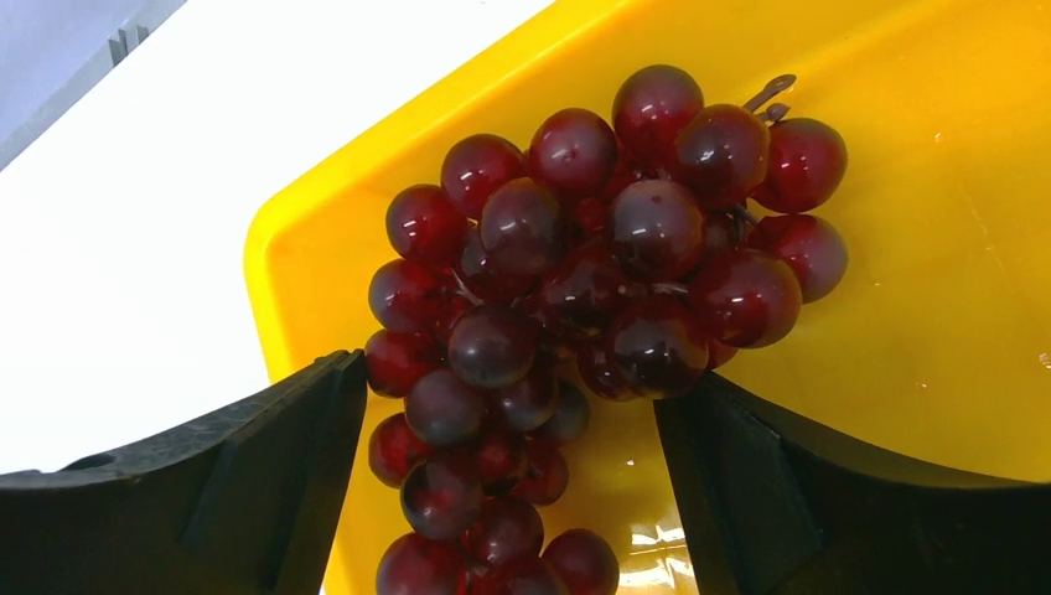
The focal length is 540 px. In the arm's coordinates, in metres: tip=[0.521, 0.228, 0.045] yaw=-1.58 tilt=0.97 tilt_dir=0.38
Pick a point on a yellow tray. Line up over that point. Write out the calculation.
Yellow tray: at (910, 362)
Spot straight below the gripper: (510, 362)
Gap right in the picture ≈ 0.095 m
Gap up in the picture ≈ 0.003 m
Picture right, in the arm's axes = (cos(yaw), sin(yaw)) = (cos(-1.58), sin(-1.58)) = (-0.009, -1.000)
Picture up, in the arm's axes = (-sin(yaw), cos(yaw)) = (1.000, -0.009)
Move = gap right * picture right + gap up * picture up = 0.095 * (-0.009, -1.000) + 0.003 * (1.000, -0.009) = (0.002, -0.095) m
Goal = tip + move = (0.521, 0.228) + (0.002, -0.095) = (0.523, 0.133) m
Length of the move = sqrt(0.002^2 + (-0.095)^2) = 0.095 m
Lined up before moving (within 0.02 m)? 0.095 >= 0.02, so no
